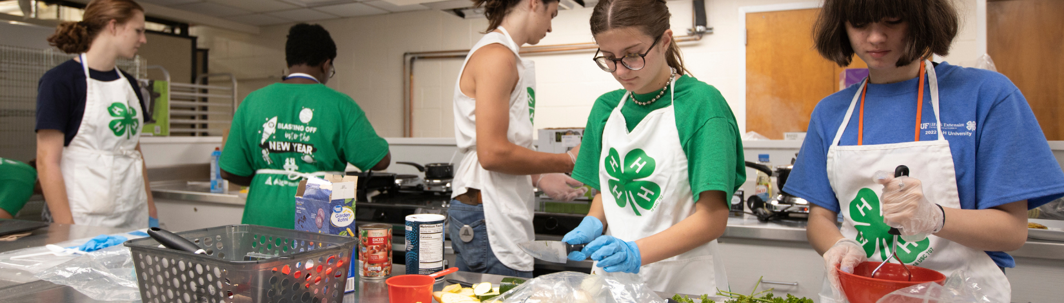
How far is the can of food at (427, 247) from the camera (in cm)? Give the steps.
Opposite edges: (425, 213), (424, 274)
Real size ≈ 12.3 cm
Apparent size = sqrt((425 - 424)^2 + (274 - 213)^2) = 61 px
Focal length ≈ 590 px
Distance = focal length * real size / apparent size = 590 * 12.3 / 61 = 119.0 cm
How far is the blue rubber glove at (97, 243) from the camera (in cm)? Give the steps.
Opposite edges: (66, 248), (128, 239)
Real size ≈ 15.0 cm
Apparent size = sqrt((128 - 66)^2 + (248 - 239)^2) = 63 px
Distance = focal length * real size / apparent size = 590 * 15.0 / 63 = 140.5 cm
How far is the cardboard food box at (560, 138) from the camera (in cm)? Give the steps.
Opposite edges: (536, 140), (580, 140)
Real size ≈ 19.0 cm
Apparent size = 580 - 536 = 44 px
Distance = focal length * real size / apparent size = 590 * 19.0 / 44 = 254.8 cm
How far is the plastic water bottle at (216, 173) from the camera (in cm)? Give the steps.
Opposite edges: (218, 147), (218, 193)
Real size ≈ 24.3 cm
Apparent size = 193 - 147 = 46 px
Distance = focal length * real size / apparent size = 590 * 24.3 / 46 = 311.7 cm
